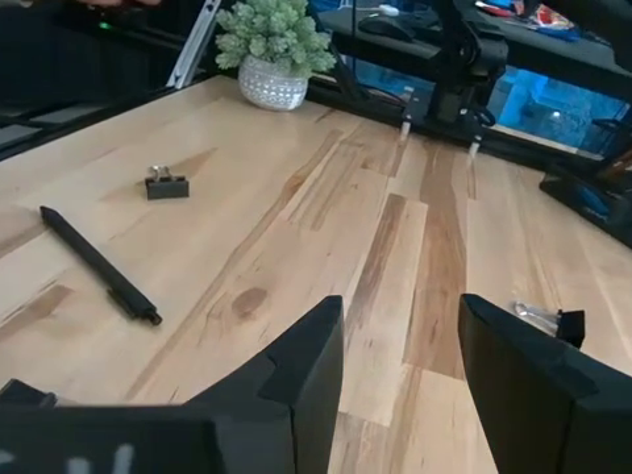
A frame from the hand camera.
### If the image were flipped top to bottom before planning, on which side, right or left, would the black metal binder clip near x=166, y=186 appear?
left

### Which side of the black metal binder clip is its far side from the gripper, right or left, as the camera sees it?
left

